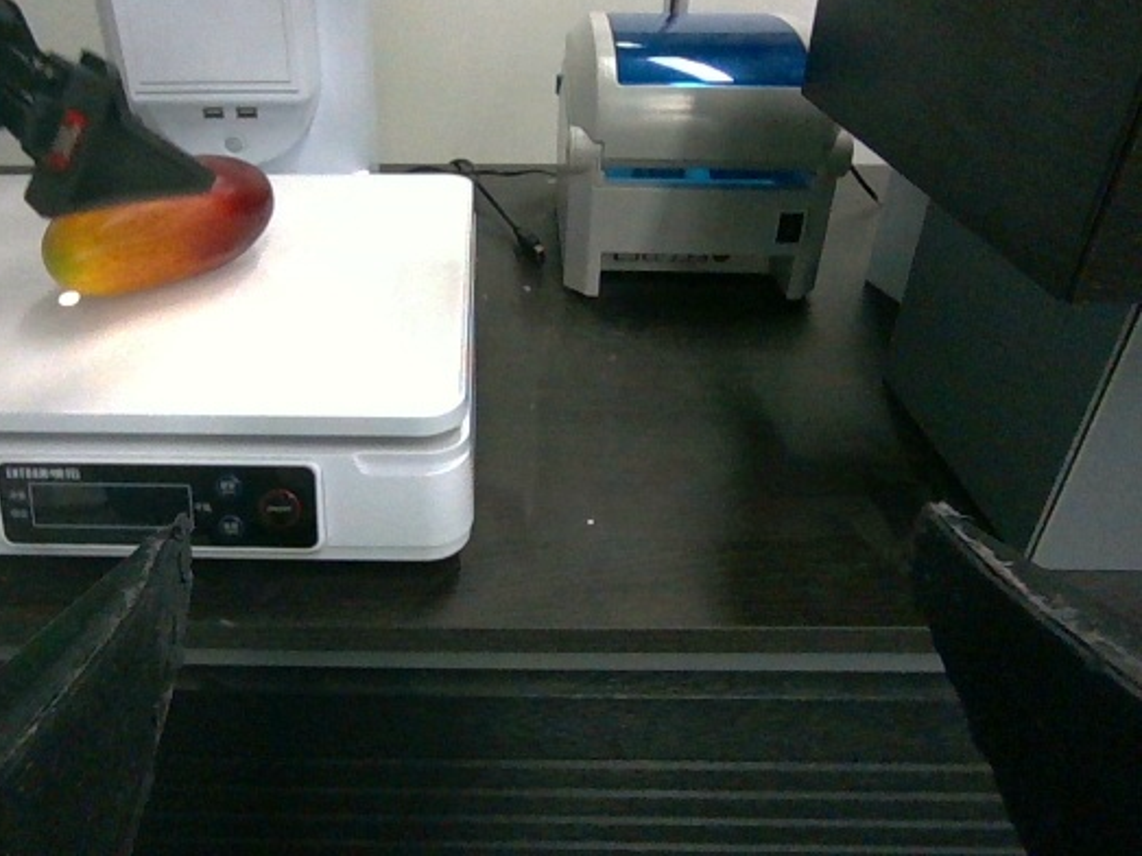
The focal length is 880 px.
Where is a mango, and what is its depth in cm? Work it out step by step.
Location: (158, 230)
Edges: (52, 276), (271, 189)
Size in the image = √((271 − 52)² + (276 − 189)²) = 236 px
Actual size ≈ 11.1 cm
Distance = focal length × actual size ÷ size in the image = 880 × 11.1 ÷ 236 = 41.4 cm
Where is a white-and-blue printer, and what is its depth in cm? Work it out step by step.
Location: (704, 138)
Edges: (561, 154), (851, 159)
Size in the image = √((851 − 561)² + (159 − 154)²) = 290 px
Actual size ≈ 18.6 cm
Distance = focal length × actual size ÷ size in the image = 880 × 18.6 ÷ 290 = 56.4 cm
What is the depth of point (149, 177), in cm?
39.6
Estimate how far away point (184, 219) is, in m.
0.410
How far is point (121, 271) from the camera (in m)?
0.399
